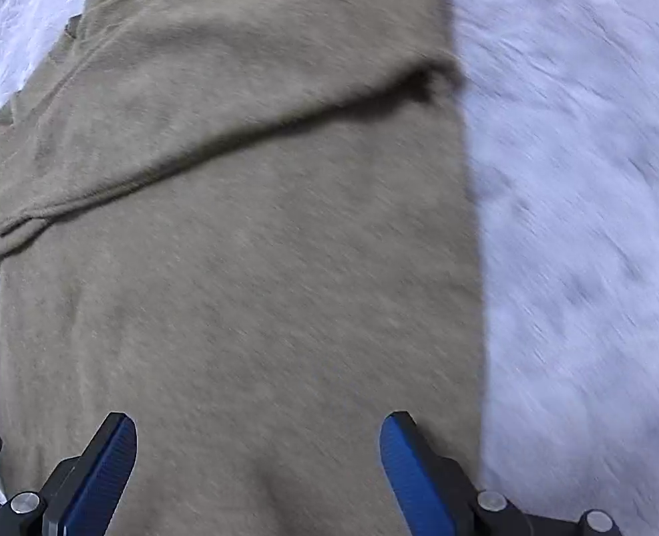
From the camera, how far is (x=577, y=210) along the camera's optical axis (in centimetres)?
12.7

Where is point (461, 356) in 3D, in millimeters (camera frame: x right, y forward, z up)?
(47, 137, -30)

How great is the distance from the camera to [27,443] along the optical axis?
0.260m

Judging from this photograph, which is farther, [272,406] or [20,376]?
[20,376]

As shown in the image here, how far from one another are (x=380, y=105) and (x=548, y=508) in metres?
0.164

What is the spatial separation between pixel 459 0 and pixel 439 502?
19.8cm

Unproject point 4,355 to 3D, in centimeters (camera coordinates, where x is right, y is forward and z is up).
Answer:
(-30.4, 29.2, -7.7)

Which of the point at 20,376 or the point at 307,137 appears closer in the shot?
the point at 307,137

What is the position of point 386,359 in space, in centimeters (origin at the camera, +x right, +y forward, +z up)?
(2.1, 14.7, -3.3)

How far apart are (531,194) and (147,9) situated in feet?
0.862

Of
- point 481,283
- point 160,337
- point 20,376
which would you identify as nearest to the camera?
point 481,283

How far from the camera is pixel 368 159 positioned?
0.160 metres

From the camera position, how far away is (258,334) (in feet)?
0.570

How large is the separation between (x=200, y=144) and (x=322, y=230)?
3.16 inches

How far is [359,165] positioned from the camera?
16.1cm

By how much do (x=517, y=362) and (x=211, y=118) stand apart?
0.173 m

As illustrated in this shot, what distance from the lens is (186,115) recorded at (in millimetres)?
199

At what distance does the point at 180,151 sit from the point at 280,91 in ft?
0.206

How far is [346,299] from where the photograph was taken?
158 millimetres

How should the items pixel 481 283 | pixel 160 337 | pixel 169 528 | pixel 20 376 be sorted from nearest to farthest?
pixel 481 283, pixel 169 528, pixel 160 337, pixel 20 376

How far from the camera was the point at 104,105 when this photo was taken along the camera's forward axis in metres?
0.241

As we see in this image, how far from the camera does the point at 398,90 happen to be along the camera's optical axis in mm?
157

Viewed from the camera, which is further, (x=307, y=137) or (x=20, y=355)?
(x=20, y=355)
